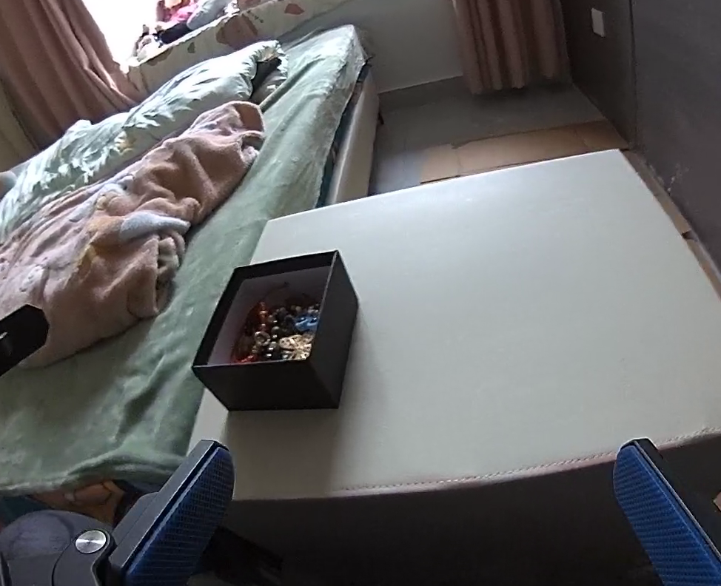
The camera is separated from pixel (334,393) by 33.3 centimetres.
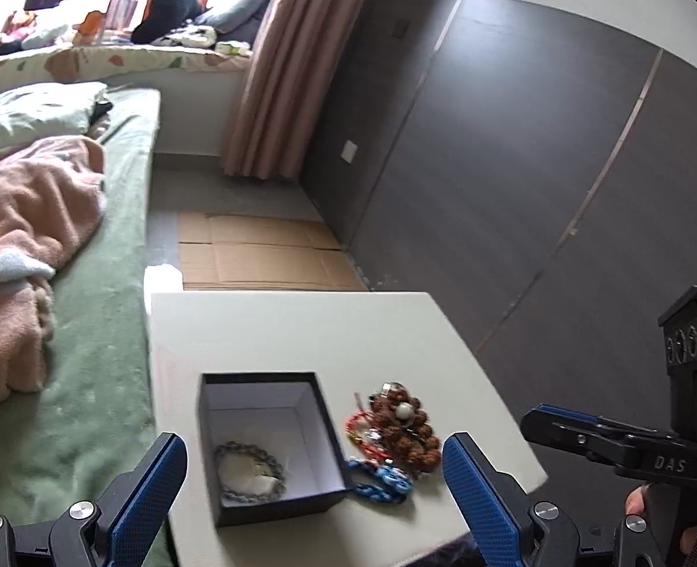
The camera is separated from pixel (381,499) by 28.4 centimetres.
